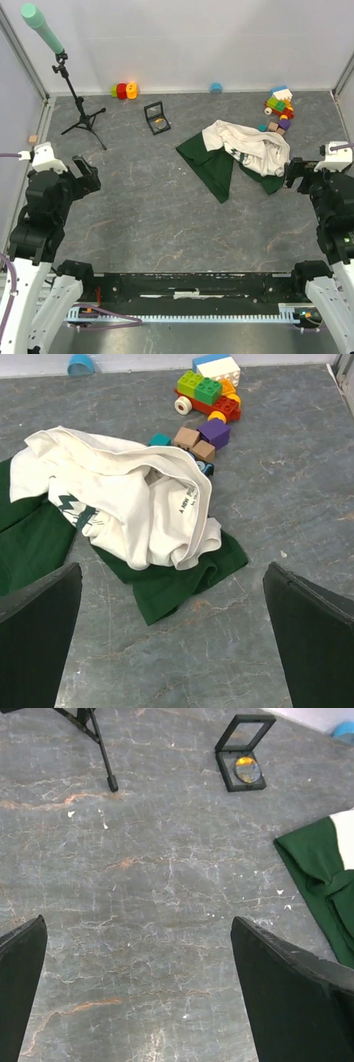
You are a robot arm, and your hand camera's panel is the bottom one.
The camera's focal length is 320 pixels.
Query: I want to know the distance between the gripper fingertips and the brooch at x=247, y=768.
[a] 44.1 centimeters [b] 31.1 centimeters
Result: a
